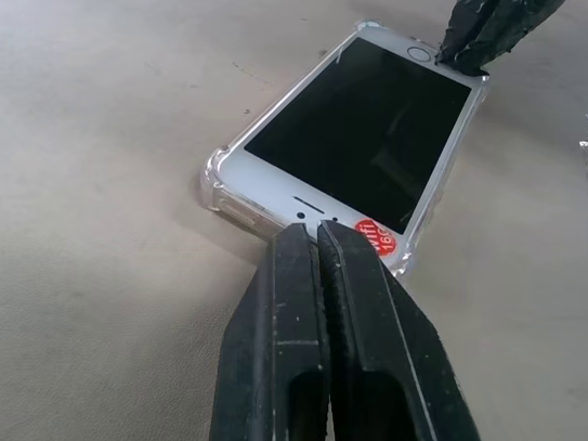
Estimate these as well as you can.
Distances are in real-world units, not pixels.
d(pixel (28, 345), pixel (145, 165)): 0.055 meters
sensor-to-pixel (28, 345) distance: 0.084 meters
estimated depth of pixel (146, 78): 0.139 meters
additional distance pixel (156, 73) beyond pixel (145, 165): 0.025 meters
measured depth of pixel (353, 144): 0.136 meters
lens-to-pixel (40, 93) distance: 0.126 meters
